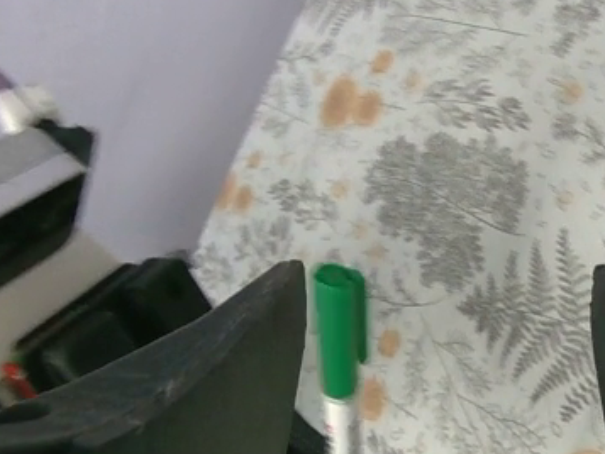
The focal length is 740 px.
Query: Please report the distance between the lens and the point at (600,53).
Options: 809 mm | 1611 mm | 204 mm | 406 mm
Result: 406 mm
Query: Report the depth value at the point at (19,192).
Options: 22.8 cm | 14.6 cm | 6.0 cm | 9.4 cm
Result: 22.8 cm
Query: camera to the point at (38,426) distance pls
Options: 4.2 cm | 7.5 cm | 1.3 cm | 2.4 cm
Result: 7.5 cm
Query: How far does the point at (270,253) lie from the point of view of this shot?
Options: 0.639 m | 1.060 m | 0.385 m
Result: 0.639 m
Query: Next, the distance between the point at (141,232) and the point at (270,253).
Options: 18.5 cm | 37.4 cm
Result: 18.5 cm
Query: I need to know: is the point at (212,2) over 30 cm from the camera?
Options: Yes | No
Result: Yes
